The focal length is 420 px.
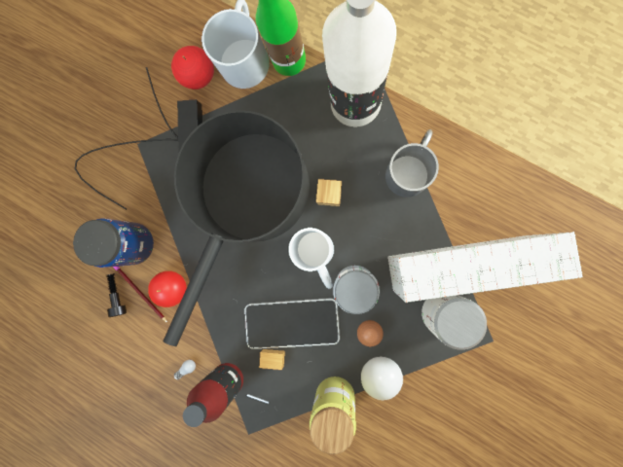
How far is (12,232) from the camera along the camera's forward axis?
781 millimetres

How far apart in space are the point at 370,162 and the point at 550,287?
0.364 m

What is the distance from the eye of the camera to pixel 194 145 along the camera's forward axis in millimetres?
663

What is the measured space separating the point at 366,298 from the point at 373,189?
0.214 metres

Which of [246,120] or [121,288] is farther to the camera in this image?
[121,288]

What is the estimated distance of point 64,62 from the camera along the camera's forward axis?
0.784m

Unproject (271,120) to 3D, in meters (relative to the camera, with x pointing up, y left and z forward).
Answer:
(0.170, 0.061, 0.626)

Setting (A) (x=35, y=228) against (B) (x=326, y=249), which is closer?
(B) (x=326, y=249)

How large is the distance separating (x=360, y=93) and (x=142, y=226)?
17.37 inches

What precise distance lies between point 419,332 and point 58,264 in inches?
26.02

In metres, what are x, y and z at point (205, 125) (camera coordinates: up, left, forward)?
(0.167, 0.162, 0.641)

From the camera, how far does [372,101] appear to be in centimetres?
62.3

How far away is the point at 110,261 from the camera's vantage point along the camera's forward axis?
644 millimetres

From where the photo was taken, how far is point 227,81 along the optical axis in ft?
2.445

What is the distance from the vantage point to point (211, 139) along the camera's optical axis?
0.696 m

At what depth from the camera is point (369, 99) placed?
0.607m

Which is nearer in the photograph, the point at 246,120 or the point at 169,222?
the point at 246,120
